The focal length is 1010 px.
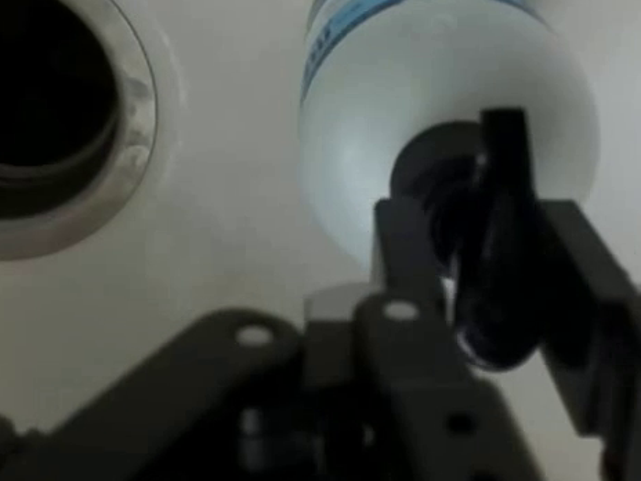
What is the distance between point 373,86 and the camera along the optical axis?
8.19 inches

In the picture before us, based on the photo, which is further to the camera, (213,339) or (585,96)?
(585,96)

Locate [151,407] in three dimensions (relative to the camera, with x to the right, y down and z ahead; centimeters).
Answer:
(-1.8, 1.7, 10.7)

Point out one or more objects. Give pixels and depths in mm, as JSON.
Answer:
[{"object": "bottle", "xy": [441, 57], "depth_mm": 205}]

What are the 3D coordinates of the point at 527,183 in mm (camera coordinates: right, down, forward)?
(35, -10, 173)

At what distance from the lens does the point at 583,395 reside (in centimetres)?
14.5

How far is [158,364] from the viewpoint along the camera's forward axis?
0.379 feet

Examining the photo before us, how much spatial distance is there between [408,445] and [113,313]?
0.28 m

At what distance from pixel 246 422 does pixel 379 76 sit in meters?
0.11

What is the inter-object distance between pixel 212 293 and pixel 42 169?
0.246 feet

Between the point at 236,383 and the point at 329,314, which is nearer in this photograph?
the point at 236,383

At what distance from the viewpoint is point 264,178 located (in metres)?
0.35

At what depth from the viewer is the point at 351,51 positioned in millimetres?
214

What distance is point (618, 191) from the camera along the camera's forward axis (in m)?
0.35

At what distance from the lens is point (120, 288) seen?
1.196ft

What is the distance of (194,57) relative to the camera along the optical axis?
32.8 cm

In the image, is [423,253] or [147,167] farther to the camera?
[147,167]

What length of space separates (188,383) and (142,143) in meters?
0.24
